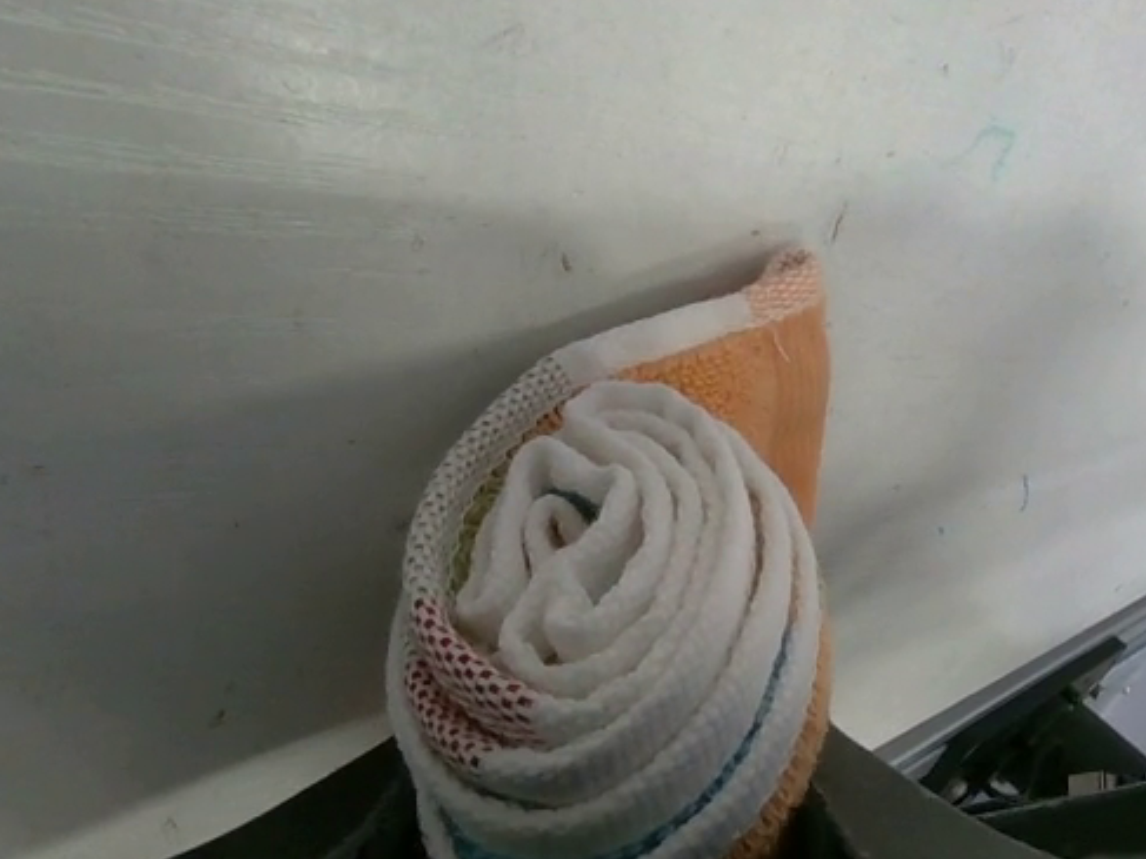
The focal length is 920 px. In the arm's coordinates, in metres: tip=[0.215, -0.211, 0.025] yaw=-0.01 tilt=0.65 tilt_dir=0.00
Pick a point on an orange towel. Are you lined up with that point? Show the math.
Orange towel: at (620, 624)
Where the gripper would land if it went straight down: (570, 594)
Error right in the picture ≈ -0.017 m (measured in the arm's xy plane; from this camera angle, the point appears right of the landing spot)
Error up in the picture ≈ 0.054 m (measured in the arm's xy plane; from this camera angle, the point appears below the landing spot)
Picture right, in the arm's axes = (cos(yaw), sin(yaw)) = (cos(-0.01), sin(-0.01)) = (1.000, -0.010)
Picture up, in the arm's axes = (-sin(yaw), cos(yaw)) = (0.010, 1.000)
Move = error right × picture right + error up × picture up = -0.017 × (1.000, -0.010) + 0.054 × (0.010, 1.000) = (-0.016, 0.054) m
New position = tip + move = (0.215, -0.211) + (-0.016, 0.054) = (0.199, -0.157) m
Distance to move = √((-0.016)² + 0.054²) = 0.056 m
Lined up (within 0.02 m)? 0.056 ≥ 0.02, so no
